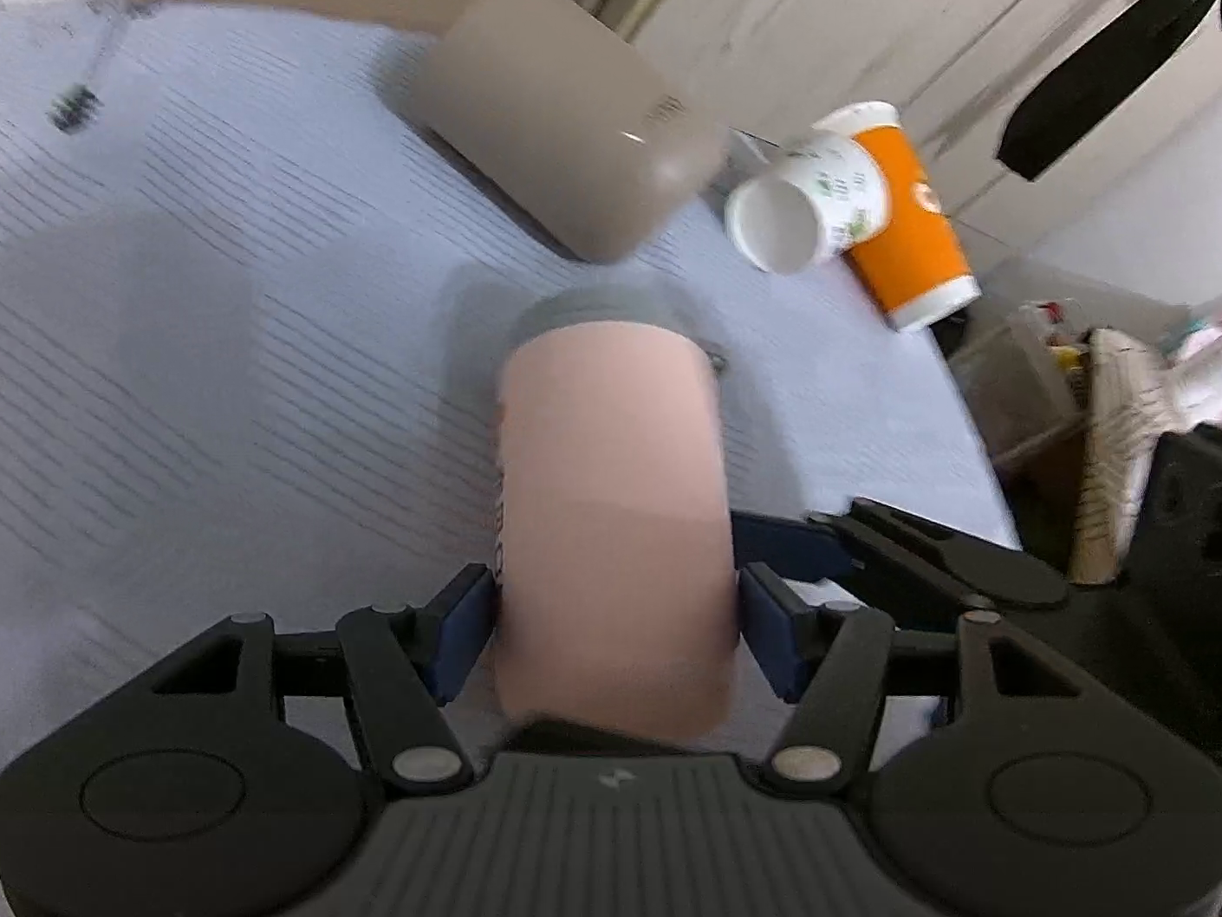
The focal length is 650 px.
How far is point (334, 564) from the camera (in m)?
0.15
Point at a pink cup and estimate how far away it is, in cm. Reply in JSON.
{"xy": [614, 516], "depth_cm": 13.3}
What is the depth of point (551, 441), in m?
0.14
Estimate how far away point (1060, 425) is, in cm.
82.8
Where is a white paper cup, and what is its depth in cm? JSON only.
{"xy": [813, 204], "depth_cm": 27.6}
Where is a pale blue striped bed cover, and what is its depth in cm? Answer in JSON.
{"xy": [172, 308], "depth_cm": 15.2}
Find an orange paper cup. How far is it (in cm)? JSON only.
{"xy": [908, 230], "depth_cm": 33.7}
